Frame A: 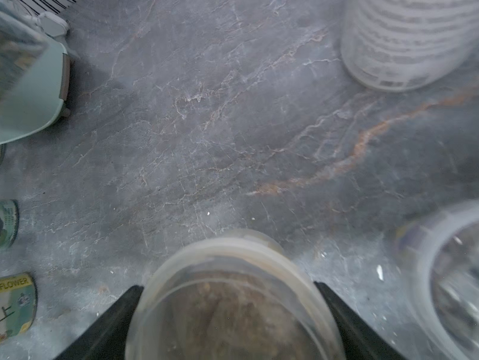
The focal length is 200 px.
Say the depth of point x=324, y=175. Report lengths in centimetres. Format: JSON {"answer_cm": 16.8}
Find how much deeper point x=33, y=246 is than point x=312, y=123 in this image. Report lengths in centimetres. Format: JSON {"answer_cm": 12.6}
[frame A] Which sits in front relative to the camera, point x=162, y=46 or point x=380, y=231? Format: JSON {"answer": "point x=380, y=231"}
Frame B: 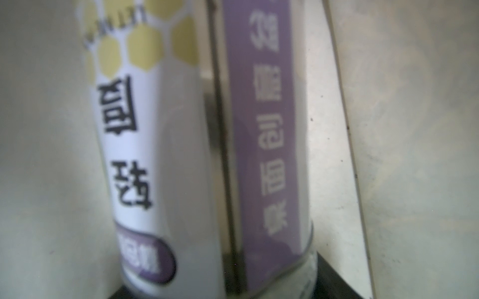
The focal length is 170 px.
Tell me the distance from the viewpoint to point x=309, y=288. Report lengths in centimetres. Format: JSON {"answer_cm": 6.0}
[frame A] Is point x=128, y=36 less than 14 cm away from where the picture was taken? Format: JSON {"answer": false}
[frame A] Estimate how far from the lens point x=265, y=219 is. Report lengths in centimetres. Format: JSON {"answer_cm": 18.0}
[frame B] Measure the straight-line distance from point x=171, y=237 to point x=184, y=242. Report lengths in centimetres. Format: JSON {"answer_cm": 0.4}
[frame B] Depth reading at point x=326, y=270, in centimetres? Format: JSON {"answer_cm": 6.7}
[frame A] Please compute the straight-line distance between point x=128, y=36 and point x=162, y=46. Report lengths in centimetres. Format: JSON {"answer_cm": 7.2}
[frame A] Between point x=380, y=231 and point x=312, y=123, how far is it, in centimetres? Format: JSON {"answer_cm": 9.2}
